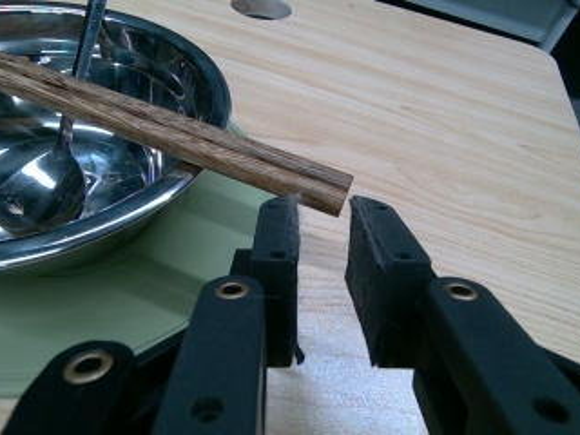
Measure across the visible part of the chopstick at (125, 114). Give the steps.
Physical size ~ 1.0 cm
Opposite edges: (118, 134), (131, 98)
Size in the image = sqrt((131 - 118)**2 + (134 - 98)**2) = 38 px
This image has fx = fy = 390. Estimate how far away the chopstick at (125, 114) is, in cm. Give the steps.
Distance from the camera = focal length * physical size / size in the image = 390 * 1.0 / 38 = 10.3 cm
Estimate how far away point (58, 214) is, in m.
0.138
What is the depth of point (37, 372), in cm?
11.5
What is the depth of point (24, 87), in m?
0.105
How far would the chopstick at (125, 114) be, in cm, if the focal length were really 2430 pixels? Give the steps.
Distance from the camera = focal length * physical size / size in the image = 2430 * 1.0 / 38 = 63.9 cm
